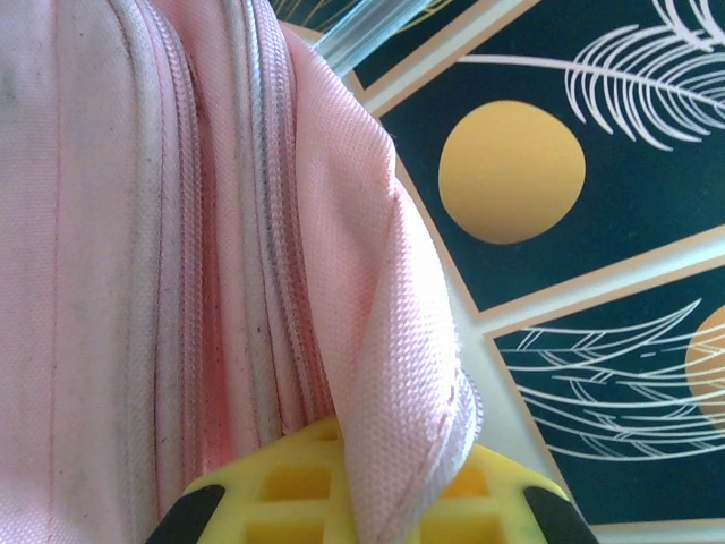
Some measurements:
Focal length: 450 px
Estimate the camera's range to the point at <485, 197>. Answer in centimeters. Its depth is about 58.8 cm.
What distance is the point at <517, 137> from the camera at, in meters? That's 0.549 m.
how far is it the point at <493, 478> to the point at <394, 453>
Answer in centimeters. Looks like 1.7 cm.
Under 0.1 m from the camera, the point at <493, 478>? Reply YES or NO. YES.
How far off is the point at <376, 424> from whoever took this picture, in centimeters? About 6.3 cm.
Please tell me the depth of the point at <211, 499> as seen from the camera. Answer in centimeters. I'd say 6.0 cm.
